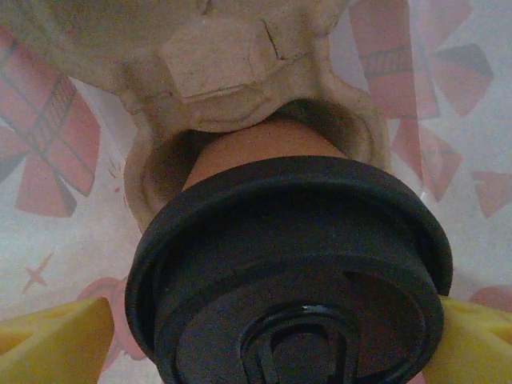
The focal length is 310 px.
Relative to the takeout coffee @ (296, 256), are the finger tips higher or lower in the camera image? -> lower
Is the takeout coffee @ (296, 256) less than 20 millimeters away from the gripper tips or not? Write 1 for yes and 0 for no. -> 0
